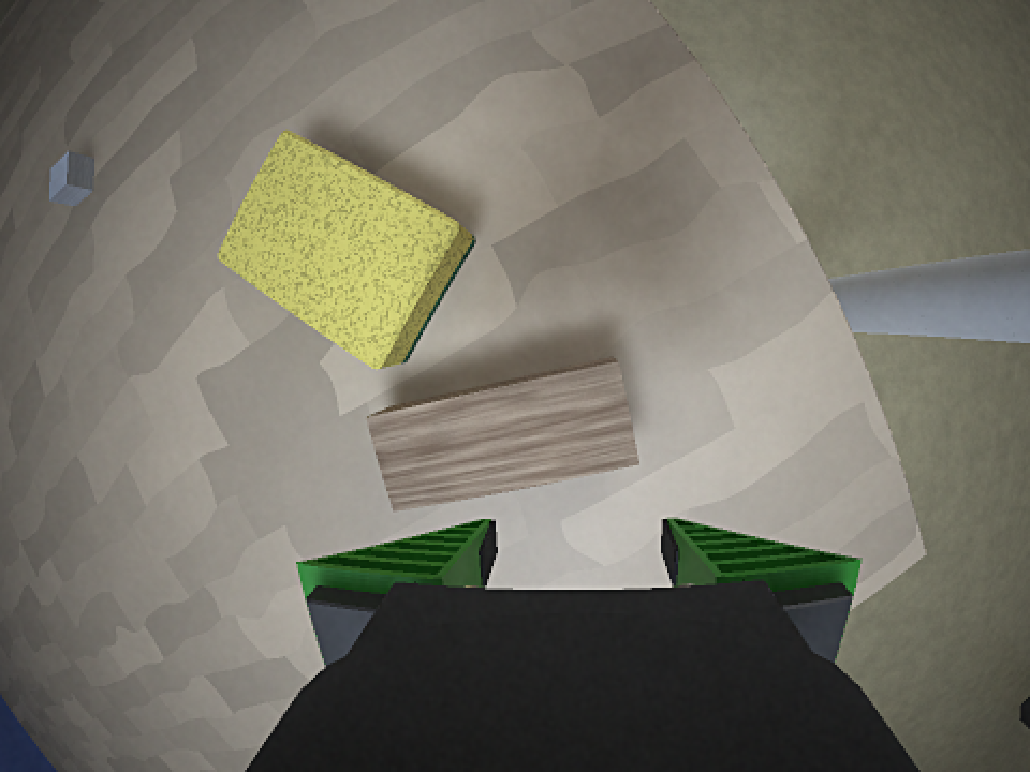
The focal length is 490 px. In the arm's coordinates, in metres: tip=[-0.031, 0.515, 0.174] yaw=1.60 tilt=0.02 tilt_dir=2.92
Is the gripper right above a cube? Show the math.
Cube: pixel (76, 179)
Going straight down, the gripper lands at: (577, 461)
Error right in the picture ≈ -0.355 m
Error up in the picture ≈ 0.178 m
Picture right, in the arm's axes = (cos(yaw), sin(yaw)) = (cos(1.60), sin(1.60)) = (-0.029, 1.000)
Picture up, in the arm's axes = (-sin(yaw), cos(yaw)) = (-1.000, -0.029)
Move = error right · picture right + error up · picture up = -0.355 · (-0.029, 1.000) + 0.178 · (-1.000, -0.029) = (-0.168, -0.360) m
Goal = tip + move = (-0.031, 0.515) + (-0.168, -0.360) = (-0.199, 0.155) m
Distance to move = √((-0.168)² + (-0.360)²) = 0.397 m
Lined up (within 0.02 m)? 0.397 ≥ 0.02, so no
